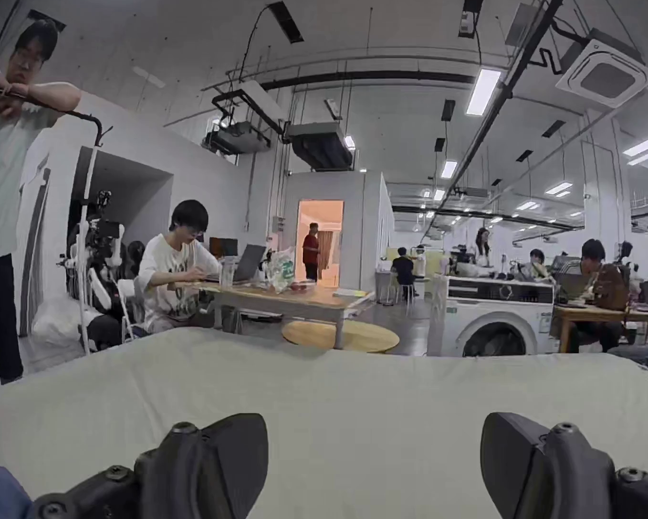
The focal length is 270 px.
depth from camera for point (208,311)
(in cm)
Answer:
155 cm
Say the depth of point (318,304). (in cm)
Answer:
103 cm
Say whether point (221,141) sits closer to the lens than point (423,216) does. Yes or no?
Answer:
yes
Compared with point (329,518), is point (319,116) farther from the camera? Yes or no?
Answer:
yes
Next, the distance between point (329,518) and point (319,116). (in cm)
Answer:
754 cm
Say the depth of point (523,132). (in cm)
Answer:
580 cm
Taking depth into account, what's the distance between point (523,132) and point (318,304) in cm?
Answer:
827 cm
